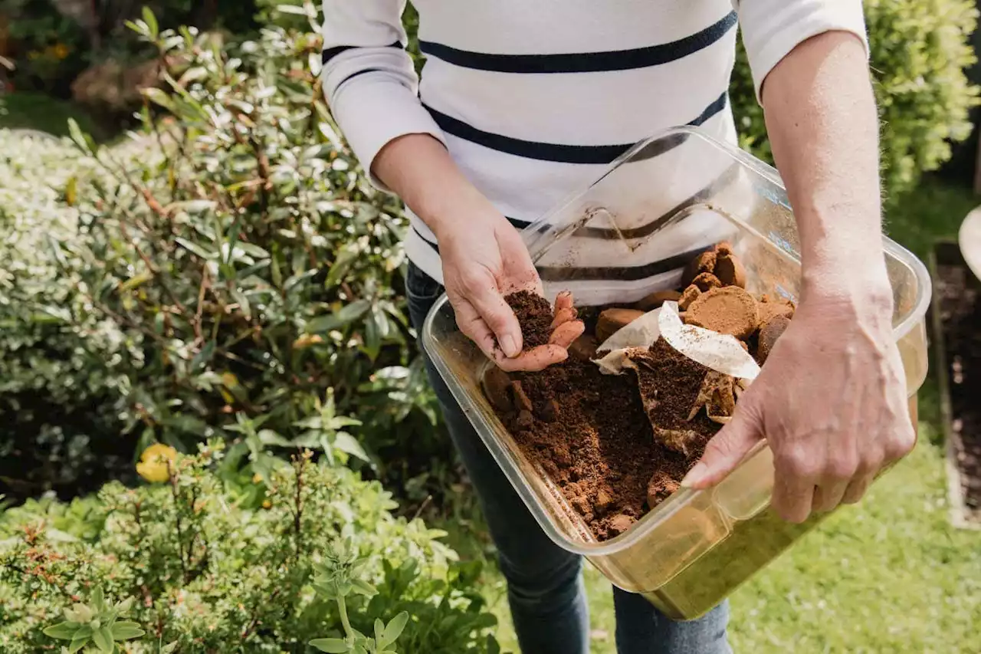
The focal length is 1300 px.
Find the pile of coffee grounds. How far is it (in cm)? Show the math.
Location: (626, 405)
Endpoints: (543, 471), (743, 290)
Apparent size = sqrt((743 - 543)^2 + (471 - 290)^2) = 270 px
Physical size ≈ 18.4 cm
Distance = focal length * physical size / apparent size = 1300 * 18.4 / 270 = 88.6 cm
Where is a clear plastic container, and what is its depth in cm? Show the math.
Location: (631, 269)
Endpoints: (654, 603), (686, 128)
Apparent size = sqrt((686 - 654)^2 + (603 - 128)^2) = 476 px
Physical size ≈ 35.3 cm
Distance = focal length * physical size / apparent size = 1300 * 35.3 / 476 = 96.4 cm
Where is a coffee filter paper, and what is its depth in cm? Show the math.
Location: (680, 341)
Endpoints: (607, 339), (754, 360)
Apparent size = sqrt((754 - 607)^2 + (360 - 339)^2) = 148 px
Physical size ≈ 10.0 cm
Distance = focal length * physical size / apparent size = 1300 * 10.0 / 148 = 87.8 cm
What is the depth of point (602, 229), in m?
1.00
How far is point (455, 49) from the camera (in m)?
0.98
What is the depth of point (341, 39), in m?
1.06
